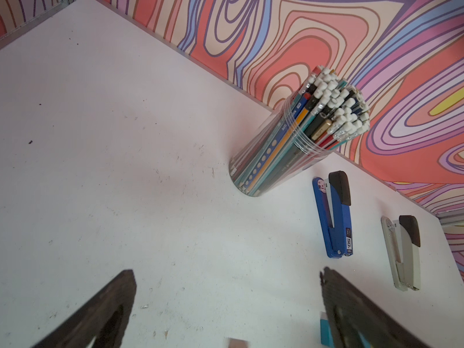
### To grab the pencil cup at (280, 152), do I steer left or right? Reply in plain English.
To center on the pencil cup at (280, 152), the arm must translate right.

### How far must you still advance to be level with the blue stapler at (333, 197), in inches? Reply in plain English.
To be level with the blue stapler at (333, 197), the gripper must still advance 9.8 in.

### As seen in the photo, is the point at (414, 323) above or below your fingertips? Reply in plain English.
The point at (414, 323) appears below the fingertips in the photo.

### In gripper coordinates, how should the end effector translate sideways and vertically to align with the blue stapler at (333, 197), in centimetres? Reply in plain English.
The in-plane displacement from the gripper axis to the blue stapler at (333, 197) amounts to 20.3 cm right and 12.2 cm down.

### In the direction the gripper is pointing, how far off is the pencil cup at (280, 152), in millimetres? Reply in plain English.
Depth-wise, along the approach, the pencil cup at (280, 152) lies in front of the fingers by 161 mm.

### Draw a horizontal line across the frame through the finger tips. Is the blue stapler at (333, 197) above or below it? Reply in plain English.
In the frame, the blue stapler at (333, 197) is above the finger tips.

